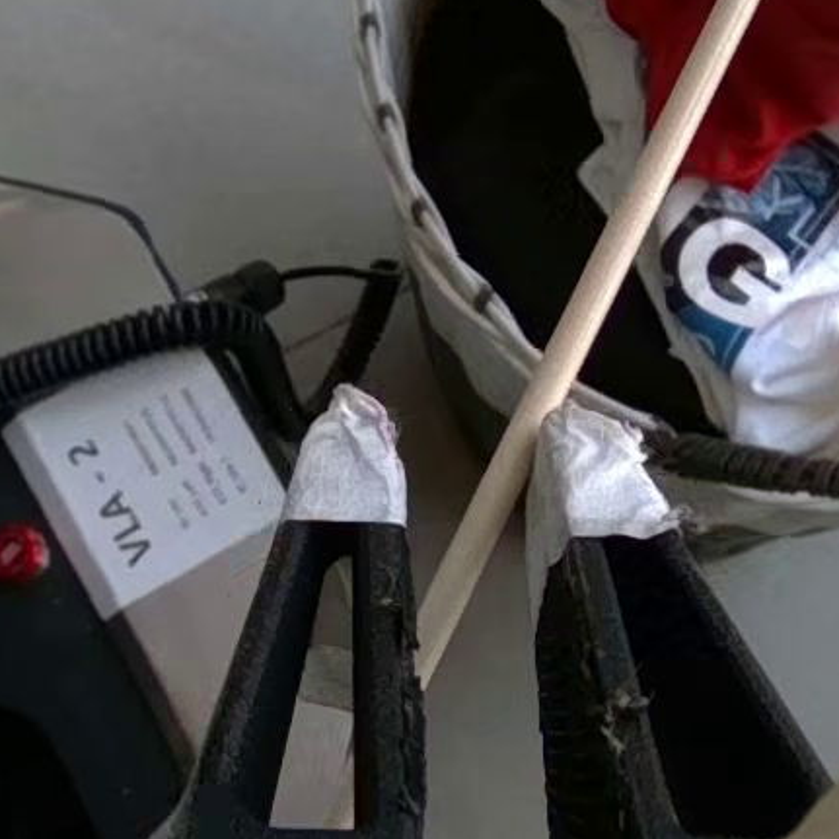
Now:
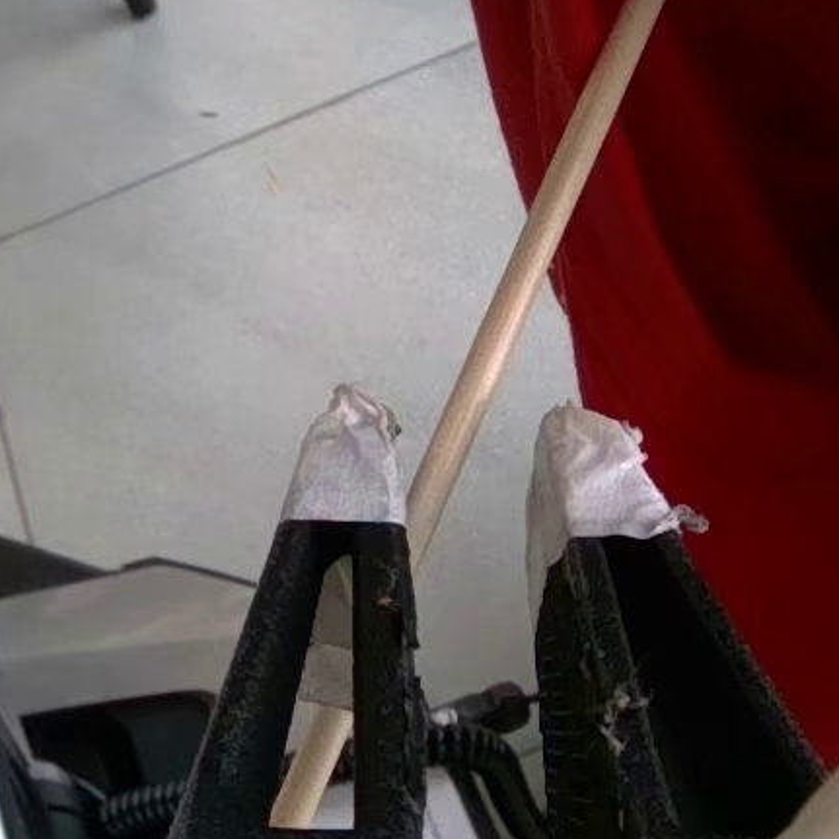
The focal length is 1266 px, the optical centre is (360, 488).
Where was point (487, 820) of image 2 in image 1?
[254, 399]
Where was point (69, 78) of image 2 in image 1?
out of view
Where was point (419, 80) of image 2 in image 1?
out of view
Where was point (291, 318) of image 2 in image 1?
out of view
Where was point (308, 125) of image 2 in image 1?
out of view
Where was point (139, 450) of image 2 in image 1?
out of view
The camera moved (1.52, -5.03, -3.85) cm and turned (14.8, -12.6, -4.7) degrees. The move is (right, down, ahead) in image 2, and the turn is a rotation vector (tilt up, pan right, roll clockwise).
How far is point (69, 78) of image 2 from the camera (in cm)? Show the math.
In image 1: out of view, so can't triangulate
Depth ≈ 123.3 cm
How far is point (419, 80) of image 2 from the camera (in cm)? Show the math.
In image 1: out of view, so can't triangulate
Depth ≈ 114.2 cm
